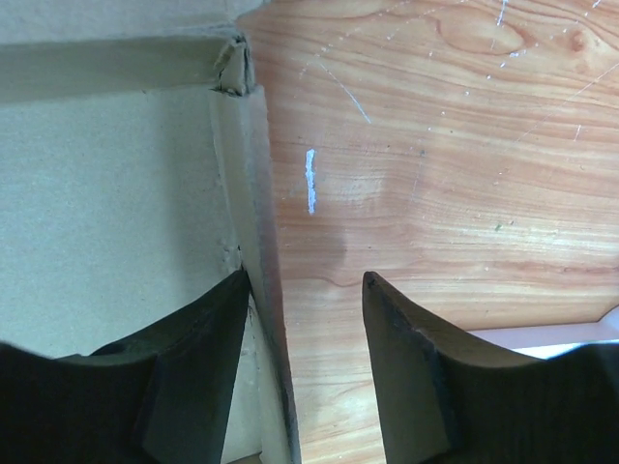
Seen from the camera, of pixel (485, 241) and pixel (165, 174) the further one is pixel (485, 241).
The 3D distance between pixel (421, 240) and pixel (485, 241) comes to 0.040 metres.
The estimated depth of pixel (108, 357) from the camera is 0.067 metres.
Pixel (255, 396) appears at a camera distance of 0.178 metres.
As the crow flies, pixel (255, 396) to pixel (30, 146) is 0.137 metres.
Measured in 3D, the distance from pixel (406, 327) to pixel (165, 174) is 0.091 metres.
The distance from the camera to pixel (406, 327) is 0.090 metres.
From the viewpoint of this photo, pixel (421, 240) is 0.178 metres away.
